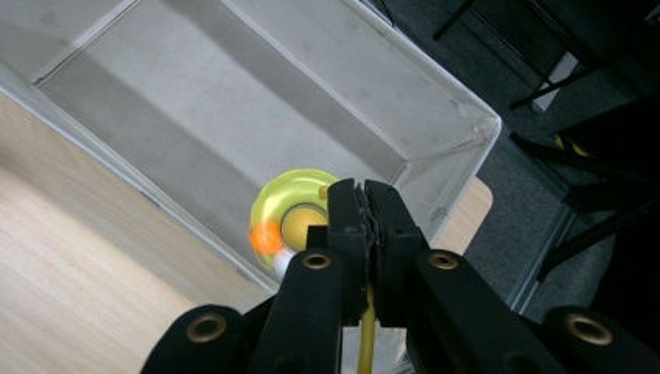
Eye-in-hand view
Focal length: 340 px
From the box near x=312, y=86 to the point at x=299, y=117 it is 54 millimetres.
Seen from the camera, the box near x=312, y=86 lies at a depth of 508 millimetres.
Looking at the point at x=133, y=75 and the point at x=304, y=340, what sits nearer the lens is the point at x=304, y=340.
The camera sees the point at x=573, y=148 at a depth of 1387 millimetres.
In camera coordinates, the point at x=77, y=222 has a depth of 415 millimetres.
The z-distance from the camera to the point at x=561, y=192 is 1413 millimetres.
